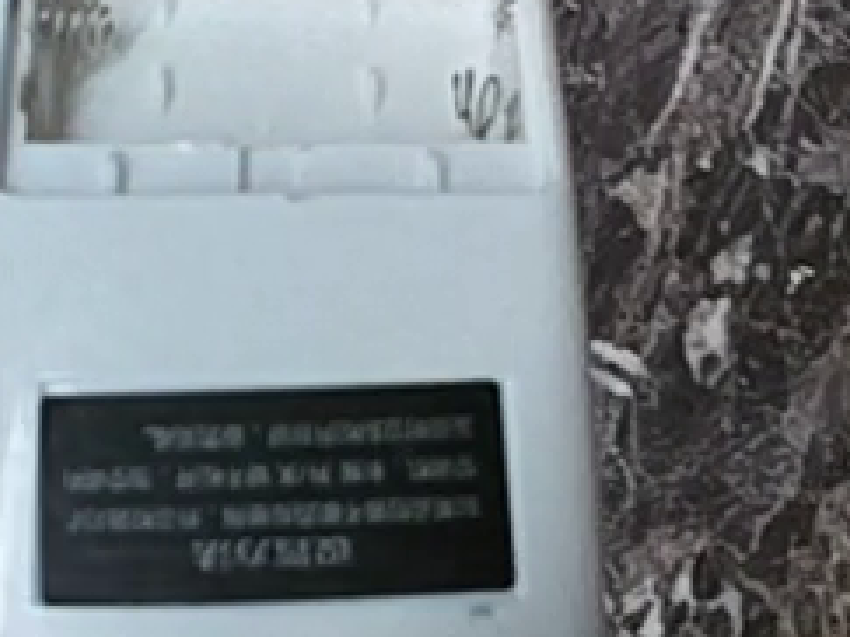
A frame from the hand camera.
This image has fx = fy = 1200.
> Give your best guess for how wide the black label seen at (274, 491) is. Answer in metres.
approximately 0.016m
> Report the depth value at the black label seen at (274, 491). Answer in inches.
approximately 3.6in
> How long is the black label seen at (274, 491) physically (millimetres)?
approximately 36mm
